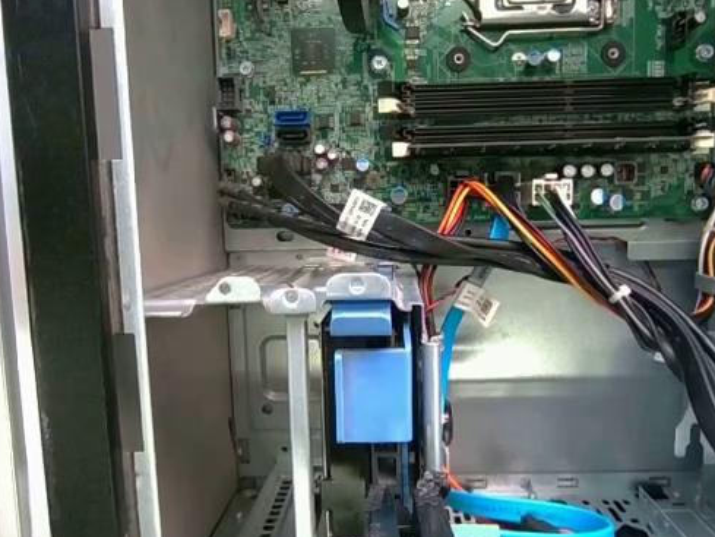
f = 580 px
How far is the disk at x=375, y=392 from where the picture was taken, in mm? 158mm
What depth does the camera see the drive cage at x=285, y=299 at, in mm? 156mm
Depth estimate for pixel x=376, y=410, please. (in mm) 159mm
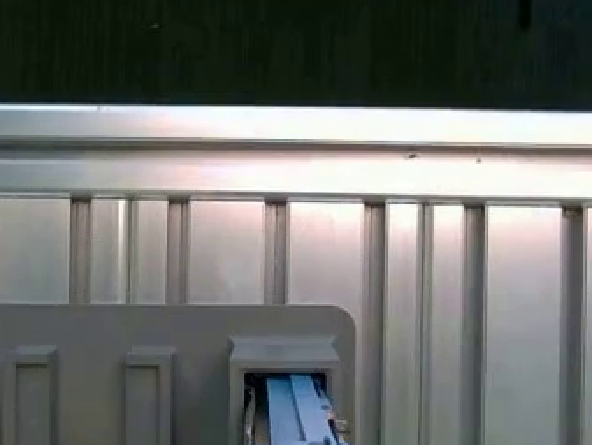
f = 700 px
How far is pixel x=169, y=189 from where the picture was taken, in mm? 278mm
What depth does the camera see pixel x=329, y=241 at, in mm? 282mm
Depth estimate for pixel x=264, y=44, please. (in mm) 1107mm
